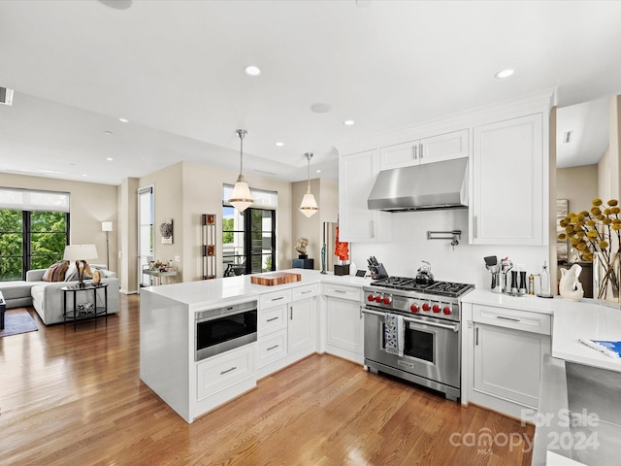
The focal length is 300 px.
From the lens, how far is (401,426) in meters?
2.33

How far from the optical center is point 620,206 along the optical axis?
281 centimetres

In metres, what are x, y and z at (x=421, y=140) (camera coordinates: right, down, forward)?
(1.19, -0.99, 3.25)

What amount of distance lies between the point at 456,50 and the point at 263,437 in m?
2.96

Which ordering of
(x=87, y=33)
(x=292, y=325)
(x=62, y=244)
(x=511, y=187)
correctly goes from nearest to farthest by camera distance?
(x=87, y=33) < (x=511, y=187) < (x=292, y=325) < (x=62, y=244)

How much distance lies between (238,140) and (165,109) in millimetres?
1026

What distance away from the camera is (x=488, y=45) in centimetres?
190

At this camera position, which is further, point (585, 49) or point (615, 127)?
point (615, 127)

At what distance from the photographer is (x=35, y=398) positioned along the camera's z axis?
106 inches

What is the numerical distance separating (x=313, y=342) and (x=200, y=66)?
9.83 ft

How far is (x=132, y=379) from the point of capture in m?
3.07

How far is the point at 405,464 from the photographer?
6.40 ft

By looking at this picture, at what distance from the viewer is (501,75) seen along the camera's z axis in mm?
2252

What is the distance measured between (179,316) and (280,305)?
3.43ft

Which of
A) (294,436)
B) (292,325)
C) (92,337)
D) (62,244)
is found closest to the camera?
(294,436)

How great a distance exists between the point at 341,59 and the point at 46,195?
8.46 metres

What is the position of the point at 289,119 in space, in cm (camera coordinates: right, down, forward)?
(-22, -117, 315)

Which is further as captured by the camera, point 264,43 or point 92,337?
point 92,337

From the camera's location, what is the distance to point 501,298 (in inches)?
102

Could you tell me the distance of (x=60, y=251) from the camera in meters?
7.67

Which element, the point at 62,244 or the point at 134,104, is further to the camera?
the point at 62,244

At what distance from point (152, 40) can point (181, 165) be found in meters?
4.17

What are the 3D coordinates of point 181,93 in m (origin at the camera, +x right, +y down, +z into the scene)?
(-1.09, -1.18, 2.57)
